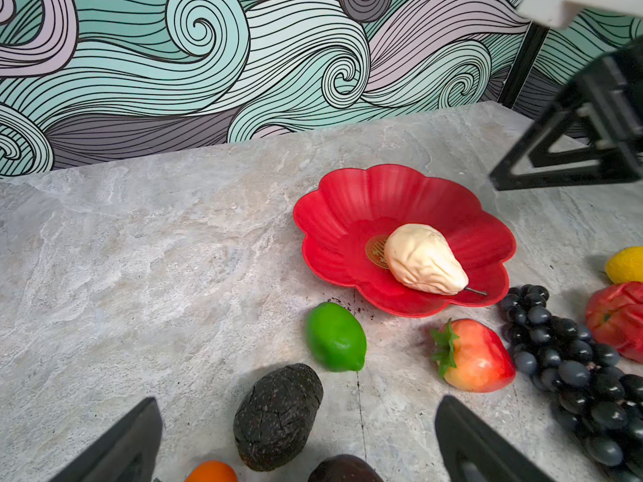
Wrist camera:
depth to the dark wrinkled avocado near (276, 412): 201 mm
the dark wrinkled avocado near (276, 412) - width: 53 mm
spatial distance the orange near (211, 476) to the dark wrinkled avocado near (276, 412): 62 mm
